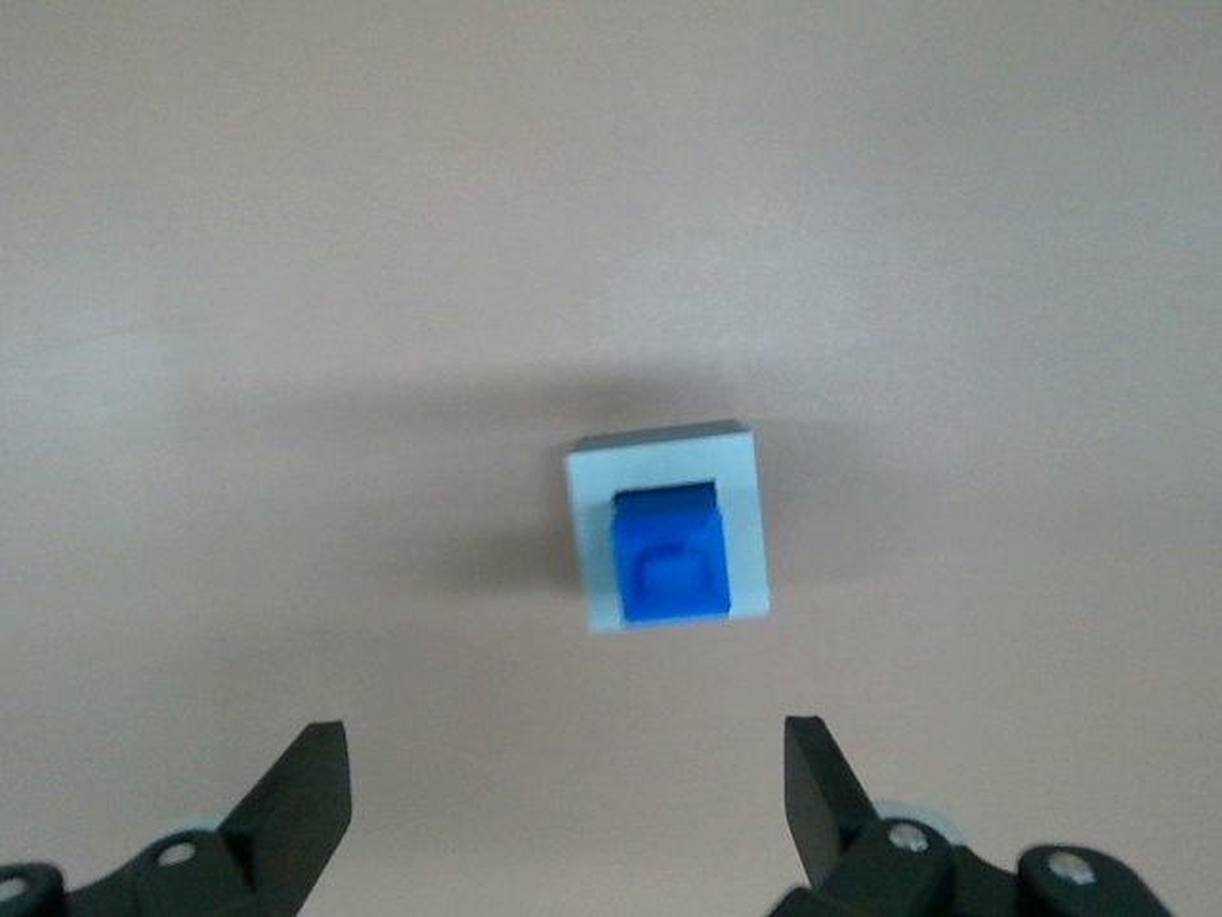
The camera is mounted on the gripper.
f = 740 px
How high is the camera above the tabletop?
About 432 mm
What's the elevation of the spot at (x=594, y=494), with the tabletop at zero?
About 75 mm
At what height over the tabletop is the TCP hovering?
About 285 mm
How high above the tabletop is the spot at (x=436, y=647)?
About 0 mm
